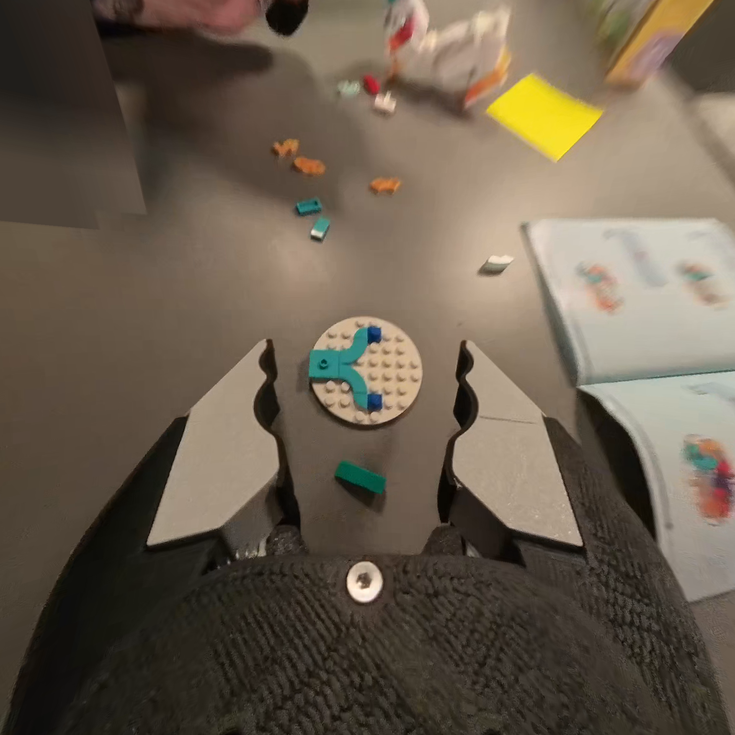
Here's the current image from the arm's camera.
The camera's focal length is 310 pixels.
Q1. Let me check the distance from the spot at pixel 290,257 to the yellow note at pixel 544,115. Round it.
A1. 27 centimeters

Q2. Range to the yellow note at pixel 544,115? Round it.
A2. 28 centimeters

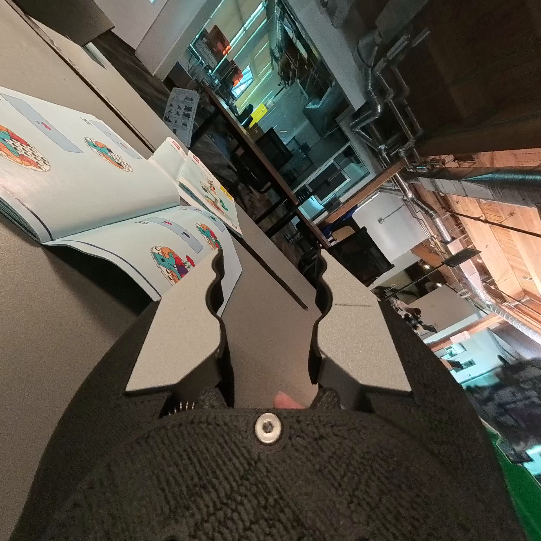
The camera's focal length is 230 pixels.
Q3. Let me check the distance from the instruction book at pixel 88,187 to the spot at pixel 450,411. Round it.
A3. 23 centimeters

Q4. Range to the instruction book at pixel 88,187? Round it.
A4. 17 centimeters

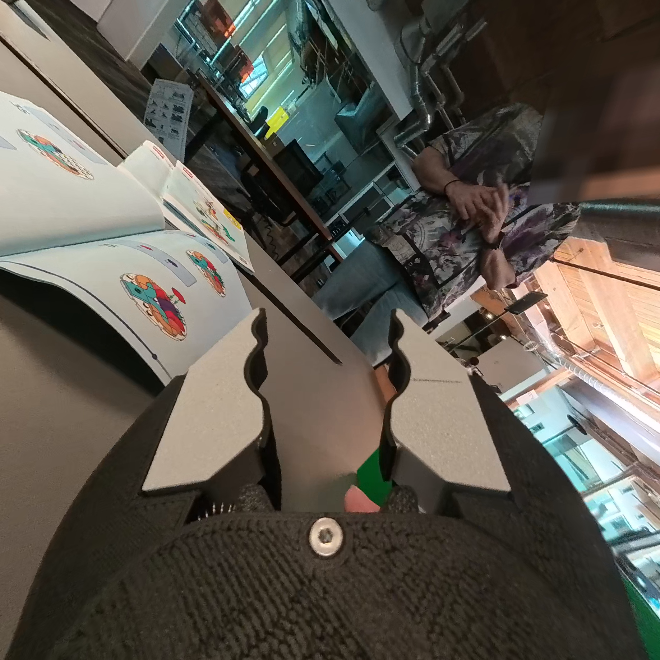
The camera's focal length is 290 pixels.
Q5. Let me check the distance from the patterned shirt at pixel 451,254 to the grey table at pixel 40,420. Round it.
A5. 112 centimeters

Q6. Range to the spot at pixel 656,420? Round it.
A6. 443 centimeters

